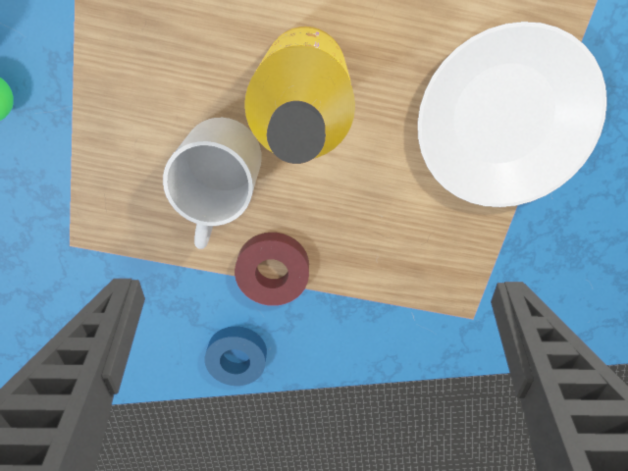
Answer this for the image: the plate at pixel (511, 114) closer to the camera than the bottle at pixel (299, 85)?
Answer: nope
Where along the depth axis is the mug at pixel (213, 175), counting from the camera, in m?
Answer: Depth: 0.516 metres.
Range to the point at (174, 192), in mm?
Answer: It's about 457 millimetres away.
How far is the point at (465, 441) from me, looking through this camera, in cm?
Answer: 164.9 centimetres from the camera.
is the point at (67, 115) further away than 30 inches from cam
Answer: nope
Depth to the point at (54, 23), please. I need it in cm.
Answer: 46.6 centimetres from the camera.
